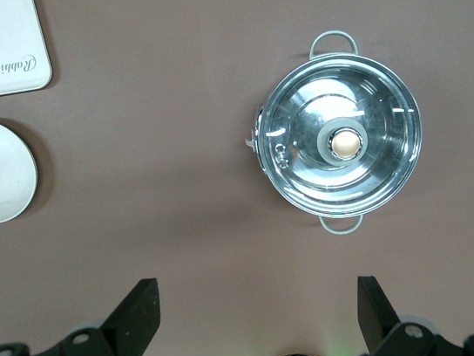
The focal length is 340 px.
How much is the width of the pot @ (335, 141)?
Answer:
about 23.8 centimeters
How far is the round plate @ (18, 167) from where the picture was taken?
Answer:
about 63.1 centimeters
Distance of the pot @ (335, 141) from the lens?
Answer:
about 44.5 centimeters
